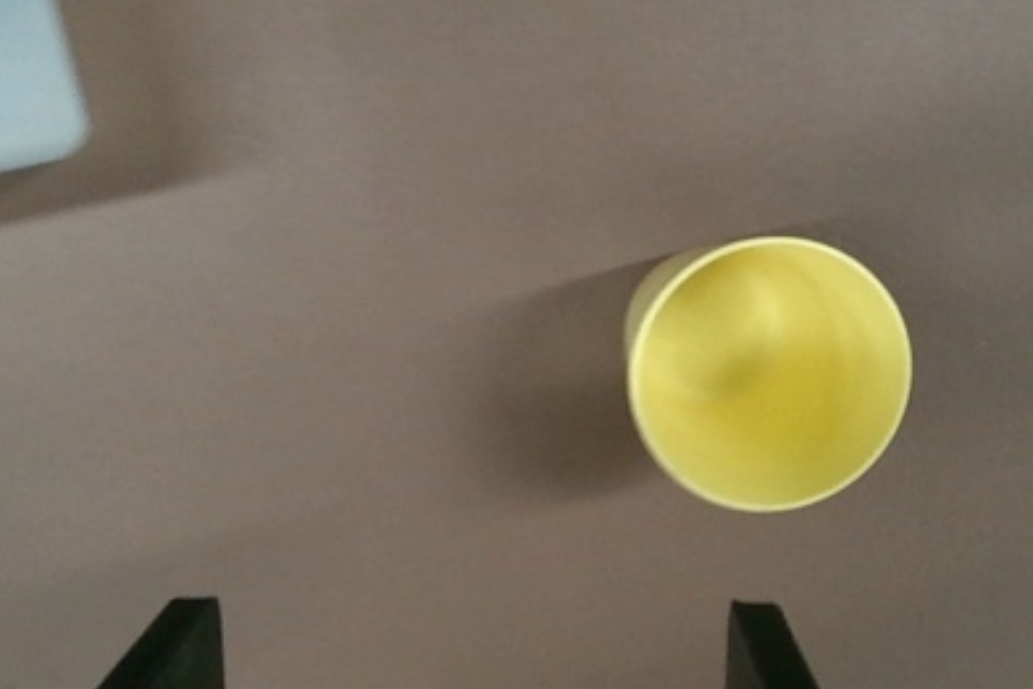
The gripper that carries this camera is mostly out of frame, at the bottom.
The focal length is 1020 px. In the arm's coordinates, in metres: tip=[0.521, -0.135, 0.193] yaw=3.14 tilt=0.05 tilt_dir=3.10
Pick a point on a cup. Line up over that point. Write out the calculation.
Cup: at (771, 358)
Spot straight below the gripper: (479, 418)
Error right in the picture ≈ 0.102 m
Error up in the picture ≈ 0.019 m
Picture right, in the arm's axes = (cos(yaw), sin(yaw)) = (cos(3.14), sin(3.14)) = (-1.000, 0.002)
Picture up, in the arm's axes = (-sin(yaw), cos(yaw)) = (-0.002, -1.000)
Move = error right × picture right + error up × picture up = 0.102 × (-1.000, 0.002) + 0.019 × (-0.002, -1.000) = (-0.102, -0.019) m
Goal = tip + move = (0.521, -0.135) + (-0.102, -0.019) = (0.419, -0.154) m
Distance to move = √((-0.102)² + (-0.019)²) = 0.104 m
Lined up to begin with (within 0.02 m)? 0.104 ≥ 0.02, so no
